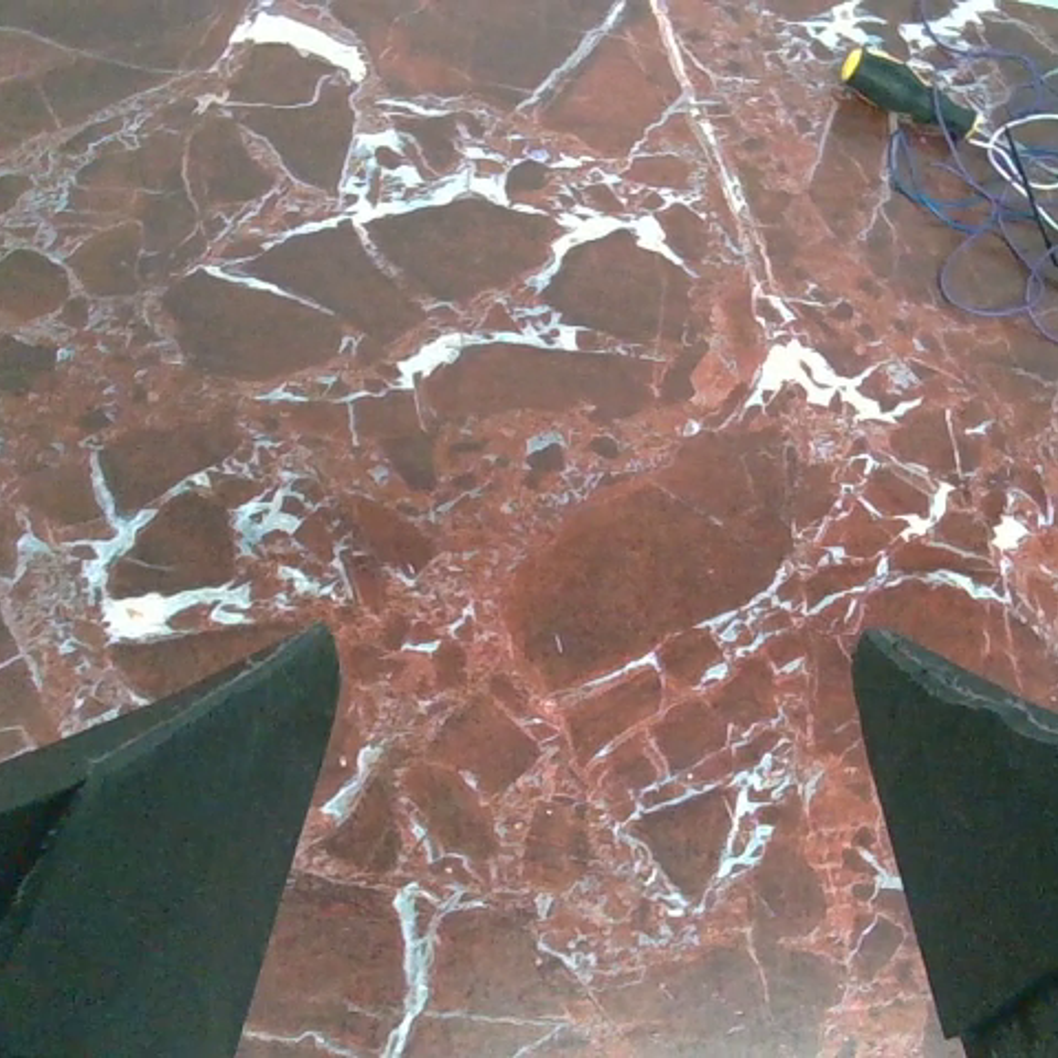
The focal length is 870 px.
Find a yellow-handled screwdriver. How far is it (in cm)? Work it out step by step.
Location: (871, 76)
Edge pixels: (849, 57), (967, 136)
Size in pixels = sqrt((967 - 849)^2 + (136 - 57)^2) = 142 px
Physical size: about 8.3 cm
Distance = focal length * physical size / size in pixels = 870 * 8.3 / 142 = 50.9 cm
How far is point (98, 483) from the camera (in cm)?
32.5
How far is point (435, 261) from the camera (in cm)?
39.2
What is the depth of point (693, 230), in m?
0.433
